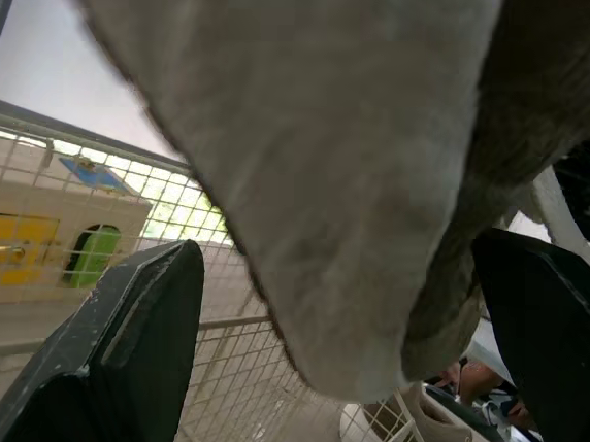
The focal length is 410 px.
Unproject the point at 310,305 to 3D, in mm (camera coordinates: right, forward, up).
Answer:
(4, 87, -18)

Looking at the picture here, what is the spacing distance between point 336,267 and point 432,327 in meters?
0.03

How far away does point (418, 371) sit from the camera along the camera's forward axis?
0.10 m

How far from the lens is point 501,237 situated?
9.0 cm

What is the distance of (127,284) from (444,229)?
0.194 feet

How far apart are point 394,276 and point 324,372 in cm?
3.1

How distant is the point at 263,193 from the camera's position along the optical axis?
3.11 inches

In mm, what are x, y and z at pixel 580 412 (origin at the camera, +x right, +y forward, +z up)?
(46, 65, -31)

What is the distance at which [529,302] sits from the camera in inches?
3.08

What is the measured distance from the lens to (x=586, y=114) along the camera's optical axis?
0.254 feet

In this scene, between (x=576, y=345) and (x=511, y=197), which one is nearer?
(x=576, y=345)

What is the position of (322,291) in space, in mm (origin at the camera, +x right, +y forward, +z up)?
(6, 84, -14)

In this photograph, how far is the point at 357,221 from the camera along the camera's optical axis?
0.246ft

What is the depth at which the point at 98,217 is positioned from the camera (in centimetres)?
41.5

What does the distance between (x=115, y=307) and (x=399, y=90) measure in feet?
0.20

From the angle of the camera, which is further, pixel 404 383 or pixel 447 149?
pixel 404 383

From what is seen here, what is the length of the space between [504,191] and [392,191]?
0.03 meters

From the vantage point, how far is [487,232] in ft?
0.31

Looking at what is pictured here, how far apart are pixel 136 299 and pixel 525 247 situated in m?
0.07

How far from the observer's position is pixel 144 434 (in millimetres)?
64
